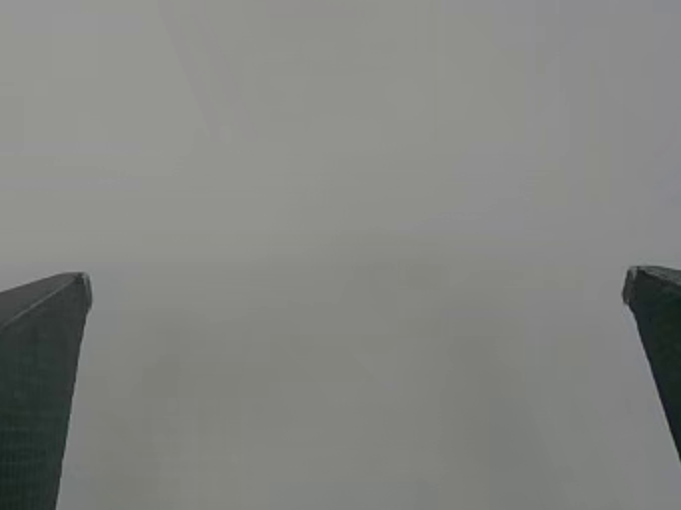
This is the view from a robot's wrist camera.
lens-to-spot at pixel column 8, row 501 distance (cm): 6.9
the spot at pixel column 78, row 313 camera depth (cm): 9.3
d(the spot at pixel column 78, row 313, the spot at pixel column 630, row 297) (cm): 7.0
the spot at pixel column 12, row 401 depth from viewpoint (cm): 7.1
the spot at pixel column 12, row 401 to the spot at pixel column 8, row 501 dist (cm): 0.9
